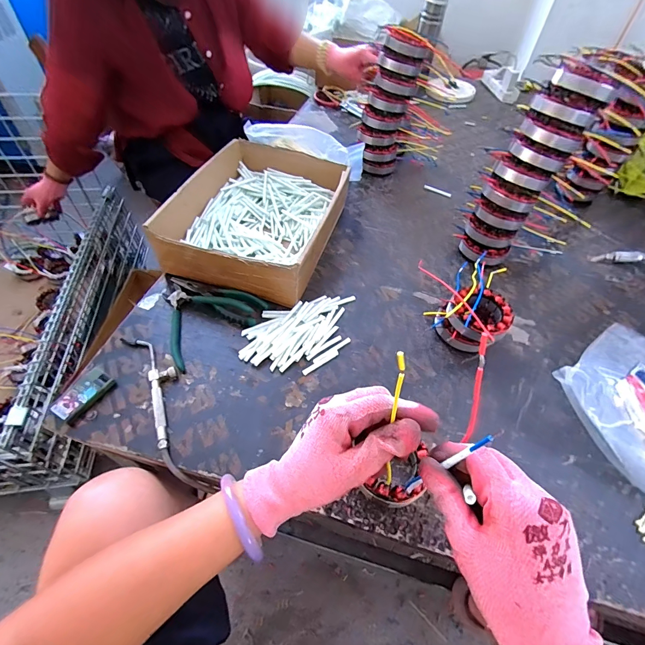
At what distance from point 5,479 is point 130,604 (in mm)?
764

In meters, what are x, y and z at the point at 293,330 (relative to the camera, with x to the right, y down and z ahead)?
(-0.041, 0.012, 0.492)

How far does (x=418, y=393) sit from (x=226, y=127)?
0.970 meters

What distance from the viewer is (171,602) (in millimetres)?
260

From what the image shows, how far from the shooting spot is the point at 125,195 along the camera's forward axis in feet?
3.557

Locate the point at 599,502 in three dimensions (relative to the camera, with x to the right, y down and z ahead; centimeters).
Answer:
(31.5, 20.4, 39.1)

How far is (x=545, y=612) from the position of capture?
0.600 ft

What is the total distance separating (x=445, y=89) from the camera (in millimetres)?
1081

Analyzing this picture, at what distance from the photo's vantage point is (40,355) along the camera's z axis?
2.249 feet

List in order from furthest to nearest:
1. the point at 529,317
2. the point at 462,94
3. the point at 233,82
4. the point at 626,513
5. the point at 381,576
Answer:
the point at 462,94
the point at 233,82
the point at 381,576
the point at 529,317
the point at 626,513

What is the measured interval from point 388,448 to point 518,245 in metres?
0.599

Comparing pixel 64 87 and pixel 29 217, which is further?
pixel 29 217

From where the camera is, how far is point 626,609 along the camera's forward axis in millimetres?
333

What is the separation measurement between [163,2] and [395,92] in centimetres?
54.6

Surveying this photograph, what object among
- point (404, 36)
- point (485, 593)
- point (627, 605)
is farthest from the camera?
point (404, 36)

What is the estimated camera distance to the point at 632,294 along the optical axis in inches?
23.86

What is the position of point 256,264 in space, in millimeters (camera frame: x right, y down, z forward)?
(-90, -79, 473)

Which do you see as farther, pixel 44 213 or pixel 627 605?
pixel 44 213

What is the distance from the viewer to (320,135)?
641 mm

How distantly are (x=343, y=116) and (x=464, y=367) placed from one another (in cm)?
84.1

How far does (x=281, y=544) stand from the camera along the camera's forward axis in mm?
819

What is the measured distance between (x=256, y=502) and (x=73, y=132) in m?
1.093

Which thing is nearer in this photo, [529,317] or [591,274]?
[529,317]
